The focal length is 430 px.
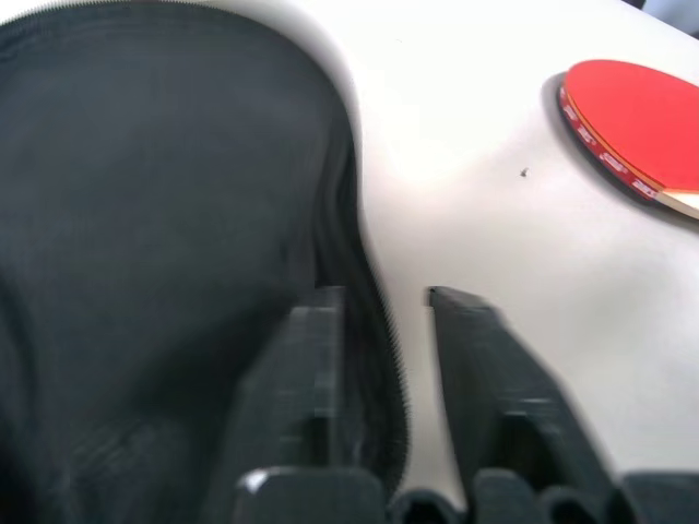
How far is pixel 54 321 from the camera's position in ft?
0.315

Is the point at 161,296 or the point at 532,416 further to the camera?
the point at 161,296

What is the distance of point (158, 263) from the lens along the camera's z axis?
4.22 inches

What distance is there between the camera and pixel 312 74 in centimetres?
15.4

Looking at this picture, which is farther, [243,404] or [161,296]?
[161,296]

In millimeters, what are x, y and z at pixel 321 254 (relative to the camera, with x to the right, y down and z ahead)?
(-7, -2, 113)

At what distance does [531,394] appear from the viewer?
0.060 metres

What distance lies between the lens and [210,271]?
4.23 inches

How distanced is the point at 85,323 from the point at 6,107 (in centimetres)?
8.1

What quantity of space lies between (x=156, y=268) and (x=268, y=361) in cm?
5.7

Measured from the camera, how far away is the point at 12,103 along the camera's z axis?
0.423ft

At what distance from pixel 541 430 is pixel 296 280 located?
6.7 cm

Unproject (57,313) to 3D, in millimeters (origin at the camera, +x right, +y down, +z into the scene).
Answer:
(-67, 11, 97)

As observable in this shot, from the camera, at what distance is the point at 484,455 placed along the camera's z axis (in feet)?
0.204

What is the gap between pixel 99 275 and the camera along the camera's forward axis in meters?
0.104

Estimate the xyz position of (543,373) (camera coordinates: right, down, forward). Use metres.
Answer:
(0.029, 0.017, 0.064)

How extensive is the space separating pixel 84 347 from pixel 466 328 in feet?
0.266

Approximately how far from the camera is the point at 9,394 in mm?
85

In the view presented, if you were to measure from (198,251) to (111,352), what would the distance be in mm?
31

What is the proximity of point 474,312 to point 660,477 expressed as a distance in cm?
3.4
